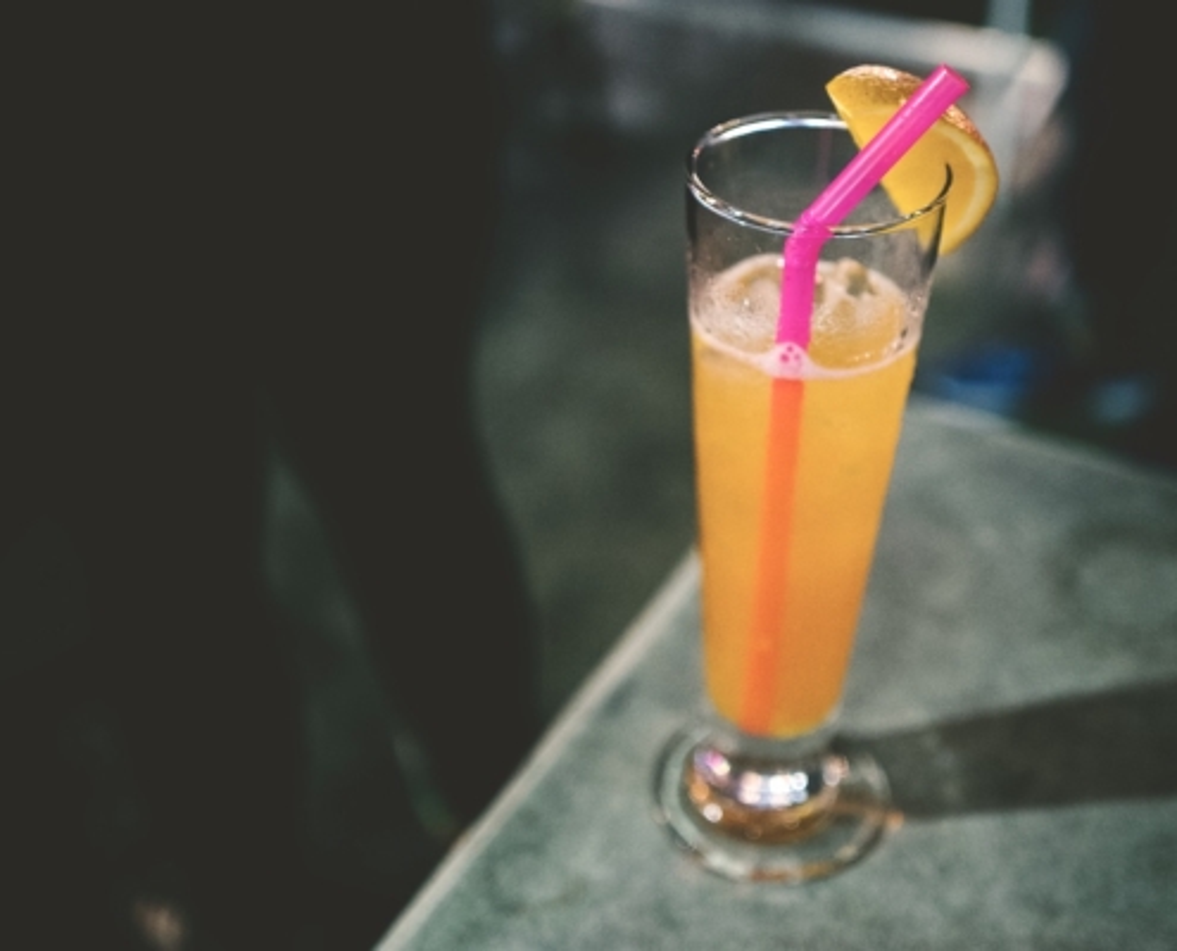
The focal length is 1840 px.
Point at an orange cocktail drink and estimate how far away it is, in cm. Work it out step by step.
Location: (807, 445)
Endpoints: (750, 873), (857, 67)
Span in pixels = sqrt((857 - 750)^2 + (873 - 67)^2) = 813 px
Real span: about 22.4 cm
Distance from the camera = focal length * real span / span in pixels = 1840 * 22.4 / 813 = 50.7 cm
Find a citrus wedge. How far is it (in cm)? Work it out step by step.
Location: (926, 153)
Endpoints: (847, 70), (983, 219)
Span in pixels = sqrt((983 - 847)^2 + (219 - 70)^2) = 202 px
Real span: about 5.3 cm
Distance from the camera = focal length * real span / span in pixels = 1840 * 5.3 / 202 = 48.3 cm
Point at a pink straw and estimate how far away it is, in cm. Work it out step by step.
Location: (852, 196)
Endpoints: (778, 341), (945, 67)
Span in pixels = sqrt((945 - 778)^2 + (341 - 67)^2) = 321 px
Real span: about 7.8 cm
Distance from the camera = focal length * real span / span in pixels = 1840 * 7.8 / 321 = 44.7 cm
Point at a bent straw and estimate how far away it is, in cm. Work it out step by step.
Location: (792, 391)
Endpoints: (740, 723), (940, 67)
Span in pixels = sqrt((940 - 740)^2 + (723 - 67)^2) = 686 px
Real span: about 17.3 cm
Distance from the camera = focal length * real span / span in pixels = 1840 * 17.3 / 686 = 46.4 cm
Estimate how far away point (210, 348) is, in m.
0.705
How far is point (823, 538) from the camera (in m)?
0.514
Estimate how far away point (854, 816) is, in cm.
53.7
